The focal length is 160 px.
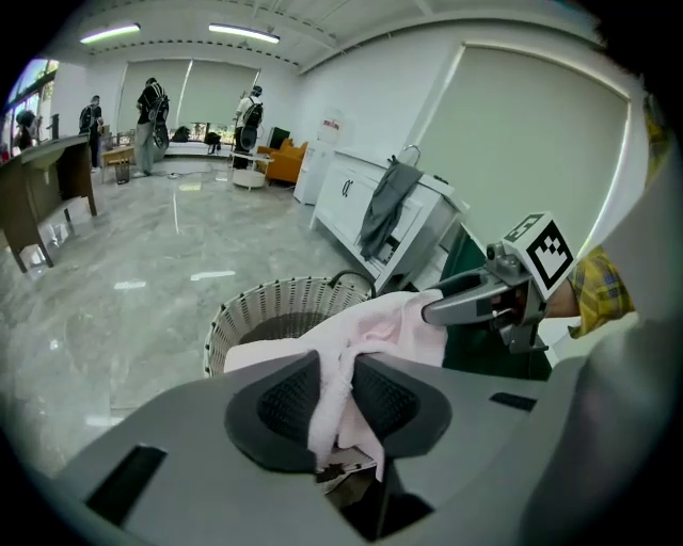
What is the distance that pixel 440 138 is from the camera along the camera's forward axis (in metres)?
1.010

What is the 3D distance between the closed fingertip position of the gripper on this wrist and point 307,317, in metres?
0.395

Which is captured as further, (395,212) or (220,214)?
(220,214)

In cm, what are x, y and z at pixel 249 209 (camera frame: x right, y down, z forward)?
(-91.2, -66.6, 146.2)

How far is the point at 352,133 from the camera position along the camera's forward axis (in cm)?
157.8

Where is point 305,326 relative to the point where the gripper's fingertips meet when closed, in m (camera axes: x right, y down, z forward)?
(-0.113, 0.115, 0.389)

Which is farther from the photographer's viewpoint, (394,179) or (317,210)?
(317,210)

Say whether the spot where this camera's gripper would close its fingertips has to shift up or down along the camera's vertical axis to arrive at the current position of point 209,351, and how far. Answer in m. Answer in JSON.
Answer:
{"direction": "down", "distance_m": 0.071}

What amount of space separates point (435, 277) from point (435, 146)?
1.155m

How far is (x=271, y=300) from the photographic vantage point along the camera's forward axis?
1.229ft

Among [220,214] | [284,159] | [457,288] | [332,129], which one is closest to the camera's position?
[457,288]

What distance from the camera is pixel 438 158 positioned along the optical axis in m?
1.076

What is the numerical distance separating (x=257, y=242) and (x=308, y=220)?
2.586ft

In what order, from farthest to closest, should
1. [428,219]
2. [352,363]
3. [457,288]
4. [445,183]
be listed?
[428,219]
[445,183]
[457,288]
[352,363]

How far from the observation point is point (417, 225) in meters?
0.746

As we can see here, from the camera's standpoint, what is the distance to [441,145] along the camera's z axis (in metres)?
1.023

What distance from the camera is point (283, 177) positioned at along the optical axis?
7.552ft

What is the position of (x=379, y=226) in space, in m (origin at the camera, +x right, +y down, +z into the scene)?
(0.223, -0.263, 0.849)

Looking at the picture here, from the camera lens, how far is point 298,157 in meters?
2.338

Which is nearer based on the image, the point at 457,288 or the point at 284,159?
the point at 457,288

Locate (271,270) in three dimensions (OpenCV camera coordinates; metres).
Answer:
(-0.410, -0.026, 0.946)

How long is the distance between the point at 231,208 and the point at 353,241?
126.0cm

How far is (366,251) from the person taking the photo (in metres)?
0.977

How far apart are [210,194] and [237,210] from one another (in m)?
0.564

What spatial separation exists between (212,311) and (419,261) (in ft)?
4.747

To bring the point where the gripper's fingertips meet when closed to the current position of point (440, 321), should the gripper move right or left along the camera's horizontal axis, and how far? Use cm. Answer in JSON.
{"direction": "right", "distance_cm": 10.1}

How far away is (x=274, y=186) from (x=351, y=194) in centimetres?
198.8
